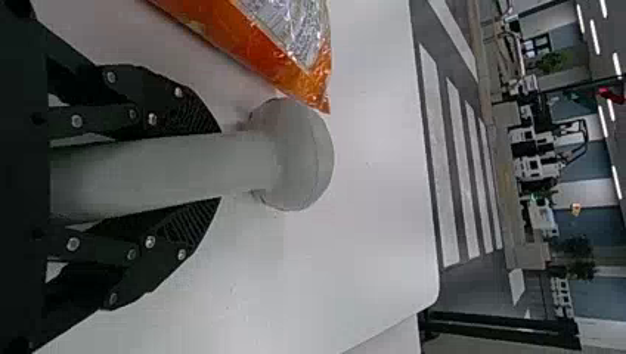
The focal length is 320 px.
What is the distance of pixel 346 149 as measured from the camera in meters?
0.325

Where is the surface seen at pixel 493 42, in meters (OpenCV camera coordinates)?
(3.756, -2.861, 6.799)

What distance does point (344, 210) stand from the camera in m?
0.311

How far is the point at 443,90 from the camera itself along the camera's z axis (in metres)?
3.590

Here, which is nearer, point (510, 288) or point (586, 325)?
point (510, 288)

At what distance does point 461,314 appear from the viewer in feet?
7.691

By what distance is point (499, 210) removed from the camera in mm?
5209

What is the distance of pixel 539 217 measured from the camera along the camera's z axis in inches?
299.33

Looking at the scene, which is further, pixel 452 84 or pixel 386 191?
pixel 452 84

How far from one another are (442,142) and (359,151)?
3.166m

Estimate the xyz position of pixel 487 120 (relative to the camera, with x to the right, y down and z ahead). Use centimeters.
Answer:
(297.3, -97.1, 558.4)

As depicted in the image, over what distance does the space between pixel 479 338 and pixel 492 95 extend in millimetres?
5110

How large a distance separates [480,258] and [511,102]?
3.579 metres

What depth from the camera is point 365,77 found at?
0.387 meters

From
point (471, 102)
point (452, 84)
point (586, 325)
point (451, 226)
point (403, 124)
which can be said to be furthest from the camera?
point (586, 325)

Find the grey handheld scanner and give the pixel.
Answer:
(170, 173)

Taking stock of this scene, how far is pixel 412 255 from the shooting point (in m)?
0.420

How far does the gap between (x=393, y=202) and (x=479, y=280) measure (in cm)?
377.6
